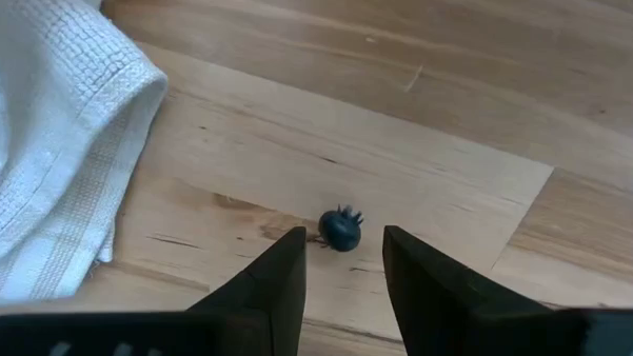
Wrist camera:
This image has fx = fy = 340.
Prompt: Say the depth of the spot at pixel 278,343. Round it.
Response: 6 centimeters

Prompt: Looking at this photo, what's the depth of the spot at pixel 94,147? Round it.
Response: 11 centimeters

Prompt: need distance the spot at pixel 94,147 to the spot at pixel 631,189
Round it.
Response: 17 centimeters

Prompt: depth check: the spot at pixel 188,208 beyond the spot at pixel 213,8?
Response: yes

Prompt: Compute the depth of the spot at pixel 41,190 in camera coordinates. Round it.
Response: 11 centimeters

Prompt: How far away from the viewer does the spot at pixel 631,189 sit? Round it.
Response: 11 centimeters

Prompt: Tell me how far it is between the spot at pixel 278,343 and the spot at pixel 584,20. Round it.
Response: 11 centimeters

Prompt: Find out if the spot at pixel 584,20 is farther than 6.4 centimeters from the camera
Response: yes

